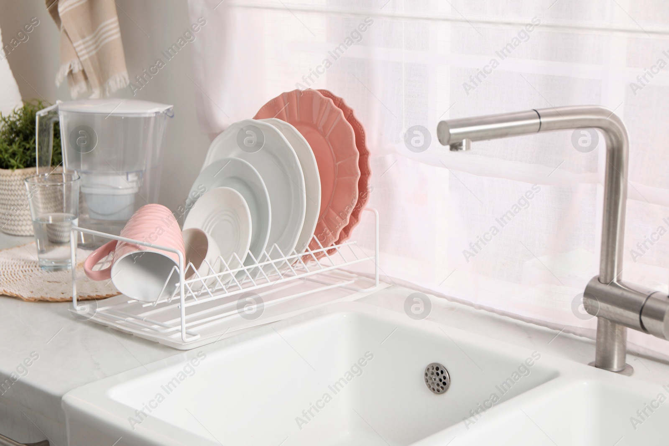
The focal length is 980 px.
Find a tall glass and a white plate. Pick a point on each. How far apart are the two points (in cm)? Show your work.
Tall glass: at (53, 216), depth ≈ 157.7 cm
White plate: at (273, 175), depth ≈ 145.8 cm
Gap across the image ≈ 36.6 cm
Depth gap = 157.7 − 145.8 = 11.9 cm
Total distance = √(gap across the image² + depth gap²) = √(36.6² + 11.9²) = 38.5 cm
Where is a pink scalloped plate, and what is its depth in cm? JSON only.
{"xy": [326, 152], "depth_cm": 145.7}
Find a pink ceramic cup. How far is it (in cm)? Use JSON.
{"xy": [142, 260], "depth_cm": 132.6}
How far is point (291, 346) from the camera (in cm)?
129.7
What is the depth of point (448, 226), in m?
1.410
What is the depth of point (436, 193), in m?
1.418
